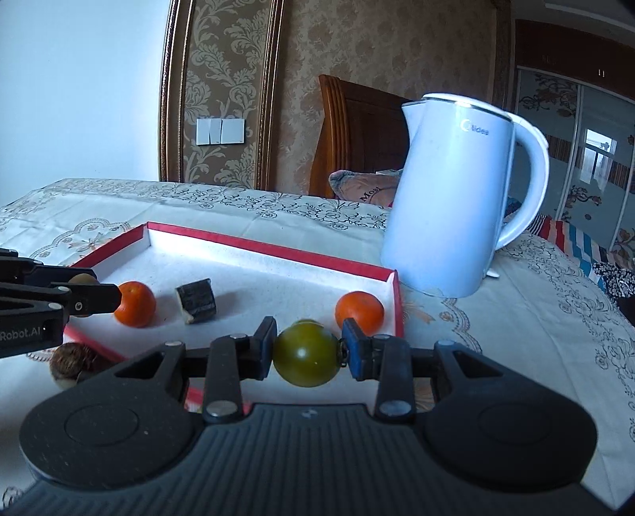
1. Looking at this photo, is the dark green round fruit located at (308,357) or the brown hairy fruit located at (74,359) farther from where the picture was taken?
brown hairy fruit
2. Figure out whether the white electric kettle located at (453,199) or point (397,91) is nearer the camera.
white electric kettle located at (453,199)
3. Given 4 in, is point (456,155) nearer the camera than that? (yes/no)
No.
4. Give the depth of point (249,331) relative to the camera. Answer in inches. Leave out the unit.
10
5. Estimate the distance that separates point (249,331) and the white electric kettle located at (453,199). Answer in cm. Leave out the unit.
25
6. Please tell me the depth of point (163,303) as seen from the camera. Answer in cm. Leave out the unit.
27
